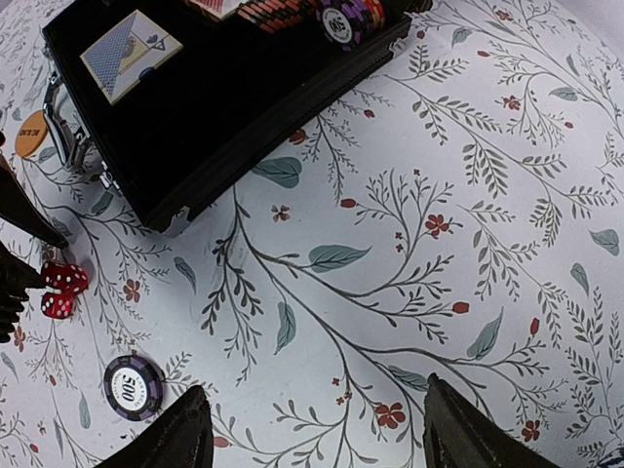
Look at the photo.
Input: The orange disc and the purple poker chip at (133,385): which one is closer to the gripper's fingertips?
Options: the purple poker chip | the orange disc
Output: the purple poker chip
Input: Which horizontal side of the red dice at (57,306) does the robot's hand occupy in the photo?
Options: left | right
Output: right
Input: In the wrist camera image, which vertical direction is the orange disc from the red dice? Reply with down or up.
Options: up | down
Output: up
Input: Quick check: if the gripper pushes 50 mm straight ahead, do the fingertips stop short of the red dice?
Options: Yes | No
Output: Yes
